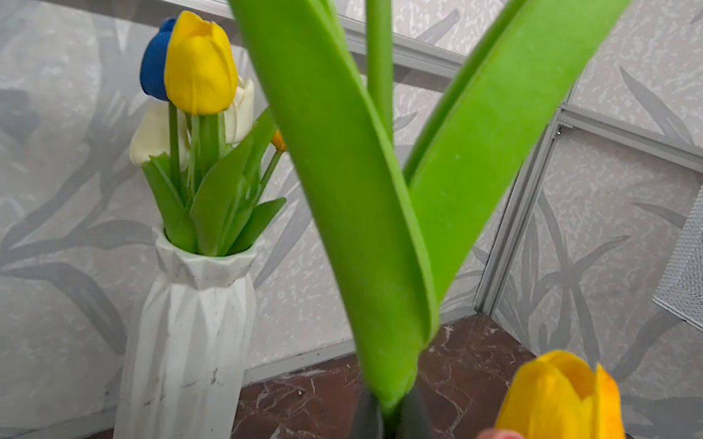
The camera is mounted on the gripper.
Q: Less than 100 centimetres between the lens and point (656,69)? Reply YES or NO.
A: YES.
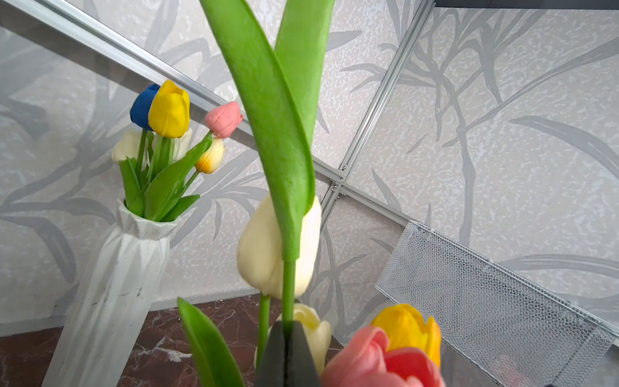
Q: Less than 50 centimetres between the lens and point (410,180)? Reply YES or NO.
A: NO.
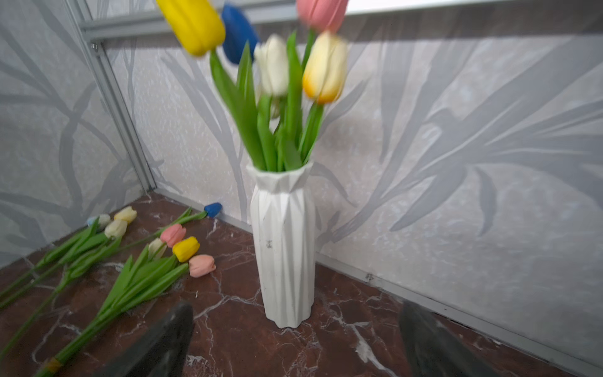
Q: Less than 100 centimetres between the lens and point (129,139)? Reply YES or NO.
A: YES.
